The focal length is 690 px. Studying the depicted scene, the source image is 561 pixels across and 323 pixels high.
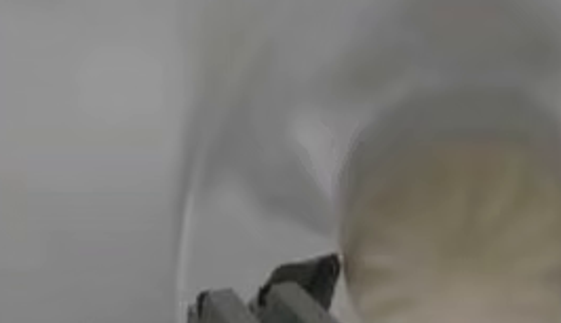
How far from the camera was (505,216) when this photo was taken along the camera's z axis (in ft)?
0.782

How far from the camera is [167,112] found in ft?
0.854

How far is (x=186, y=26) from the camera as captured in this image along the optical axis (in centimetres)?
25.7

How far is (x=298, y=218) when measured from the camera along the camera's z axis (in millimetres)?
251

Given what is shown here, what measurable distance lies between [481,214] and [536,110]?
0.042m

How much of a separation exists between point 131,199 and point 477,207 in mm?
123

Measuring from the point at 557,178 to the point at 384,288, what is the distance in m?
0.075

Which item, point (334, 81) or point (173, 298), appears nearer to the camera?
point (334, 81)

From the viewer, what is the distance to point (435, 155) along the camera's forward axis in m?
0.242

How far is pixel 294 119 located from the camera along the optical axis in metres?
0.245

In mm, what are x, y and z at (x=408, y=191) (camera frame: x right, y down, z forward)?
(46, 11, 244)

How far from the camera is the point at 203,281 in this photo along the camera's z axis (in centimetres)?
25.8

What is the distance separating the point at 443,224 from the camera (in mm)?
242

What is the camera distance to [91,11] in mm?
262

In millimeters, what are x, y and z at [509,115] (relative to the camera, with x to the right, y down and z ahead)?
(82, -16, 238)

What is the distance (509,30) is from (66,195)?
168 mm

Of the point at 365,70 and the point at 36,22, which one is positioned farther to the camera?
the point at 36,22

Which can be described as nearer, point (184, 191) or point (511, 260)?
point (511, 260)

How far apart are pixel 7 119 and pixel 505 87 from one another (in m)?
0.176

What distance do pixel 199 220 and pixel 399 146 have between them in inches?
2.91

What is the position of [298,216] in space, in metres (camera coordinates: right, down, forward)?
(0.008, 0.019, 0.251)
